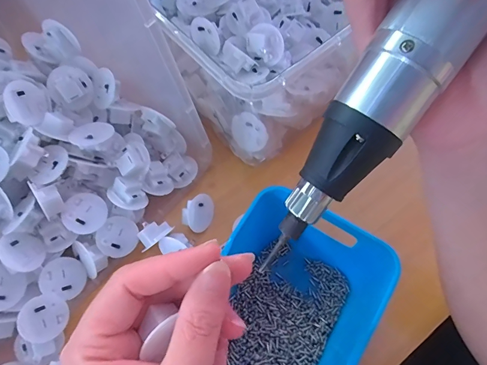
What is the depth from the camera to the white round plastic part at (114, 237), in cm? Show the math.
Opposite edges: (94, 237), (138, 237)
Real span parallel to the image plane ≈ 3.6 cm
Span in pixels = 138 - 94 = 44 px
Focal length ≈ 350 px
Distance = focal length · real span / span in pixels = 350 · 3.6 / 44 = 28.6 cm
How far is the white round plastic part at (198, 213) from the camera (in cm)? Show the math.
Opposite edges: (200, 193), (199, 233)
Real span parallel to the image plane ≈ 3.4 cm
Span in pixels = √((200 - 199)² + (233 - 193)²) = 40 px
Distance = focal length · real span / span in pixels = 350 · 3.4 / 40 = 29.8 cm
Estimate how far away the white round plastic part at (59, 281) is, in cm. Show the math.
Opposite edges: (38, 278), (87, 278)
Real span parallel to the image plane ≈ 3.9 cm
Span in pixels = 87 - 38 = 49 px
Distance = focal length · real span / span in pixels = 350 · 3.9 / 49 = 27.9 cm
